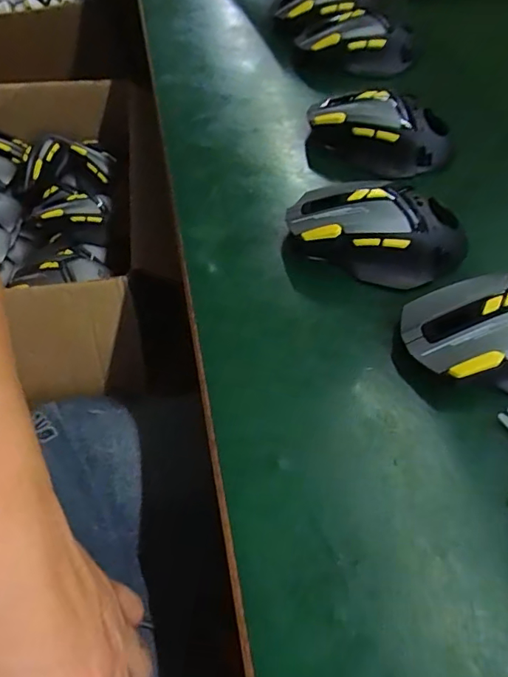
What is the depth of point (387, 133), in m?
0.368
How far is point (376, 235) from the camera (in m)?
0.304
